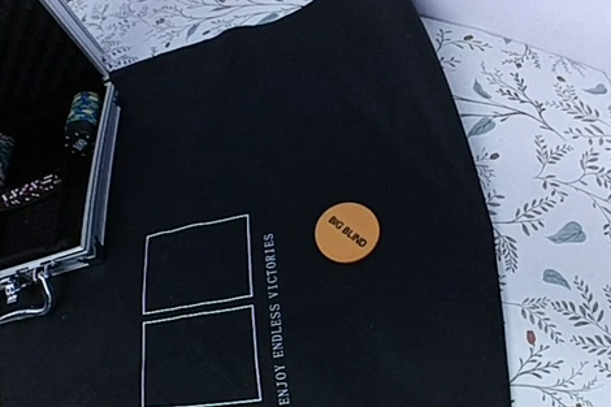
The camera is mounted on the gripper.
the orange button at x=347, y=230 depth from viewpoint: 33.1 centimeters
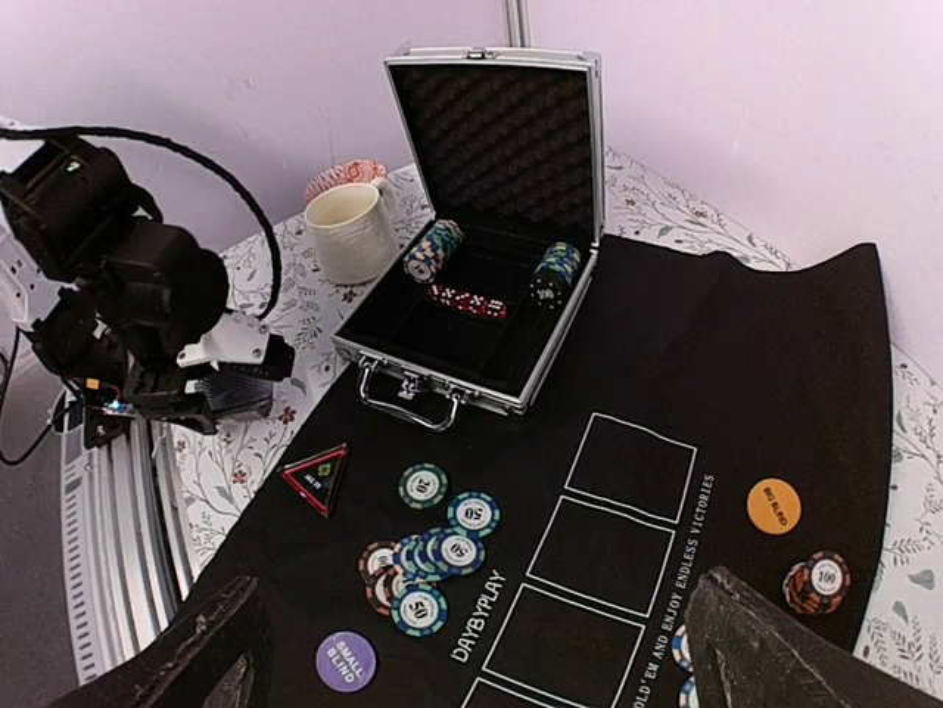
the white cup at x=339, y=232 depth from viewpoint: 51.8 centimeters
